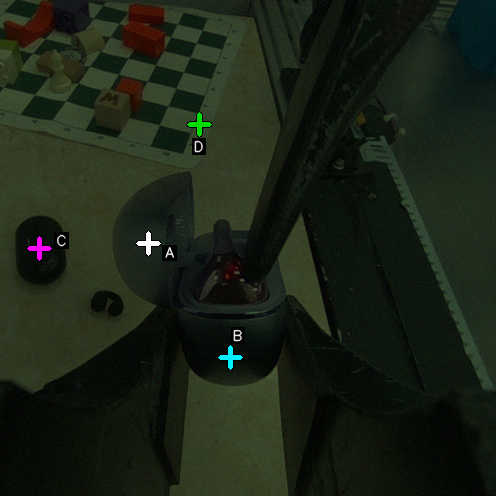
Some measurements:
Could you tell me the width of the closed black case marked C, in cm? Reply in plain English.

3.9 cm

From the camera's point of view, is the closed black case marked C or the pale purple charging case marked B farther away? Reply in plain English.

Probably the closed black case.

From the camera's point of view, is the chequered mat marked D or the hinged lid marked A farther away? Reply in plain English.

Probably the chequered mat.

